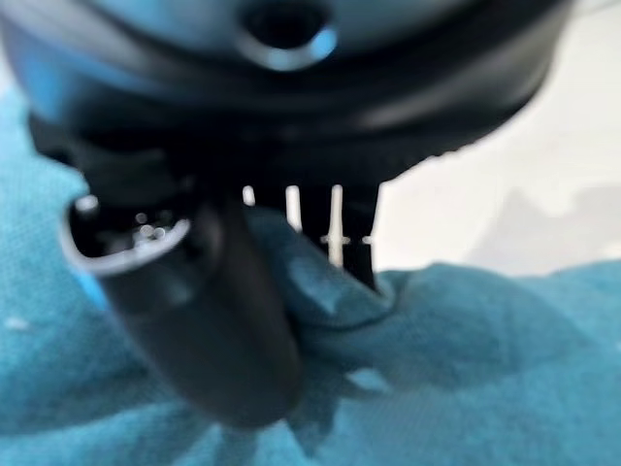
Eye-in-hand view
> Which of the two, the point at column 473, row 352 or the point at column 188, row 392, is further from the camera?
The point at column 473, row 352.
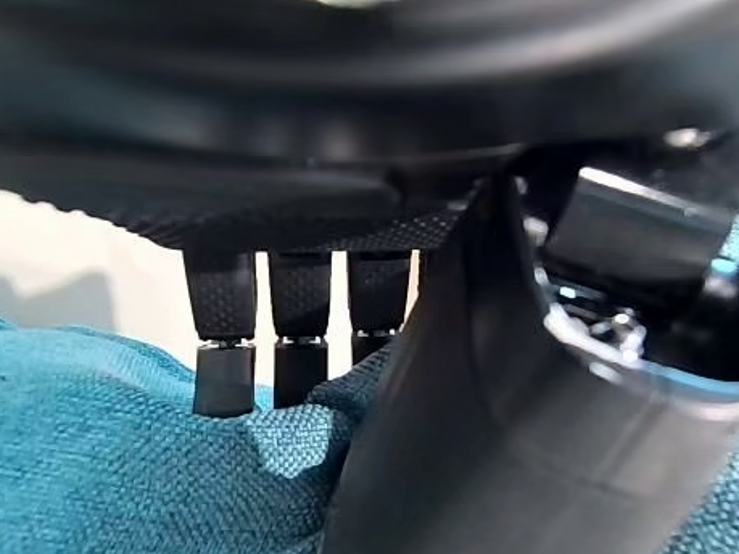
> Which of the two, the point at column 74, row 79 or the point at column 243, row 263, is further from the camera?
The point at column 243, row 263.
